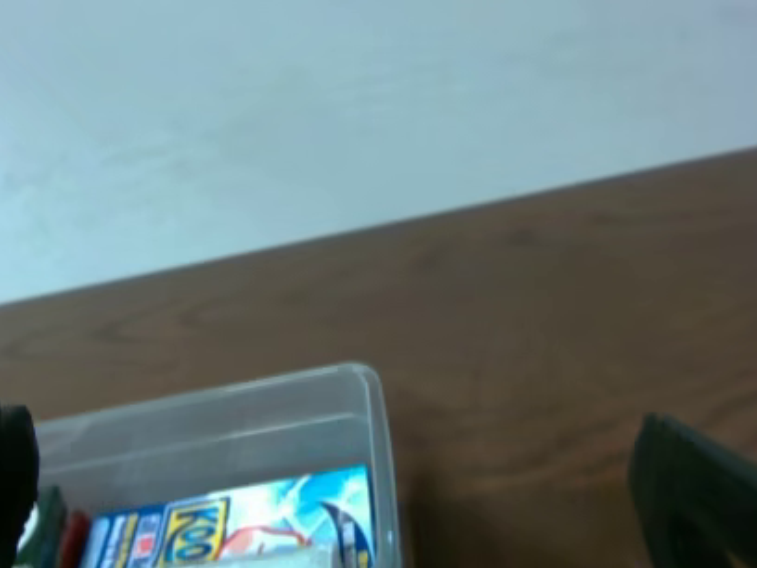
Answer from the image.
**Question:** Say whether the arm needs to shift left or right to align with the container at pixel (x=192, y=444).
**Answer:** left

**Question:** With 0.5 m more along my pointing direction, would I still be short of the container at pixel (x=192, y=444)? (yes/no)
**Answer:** no

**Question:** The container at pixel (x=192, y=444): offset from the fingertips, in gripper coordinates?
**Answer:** 0.083 m left / 0.182 m down / 0.195 m forward

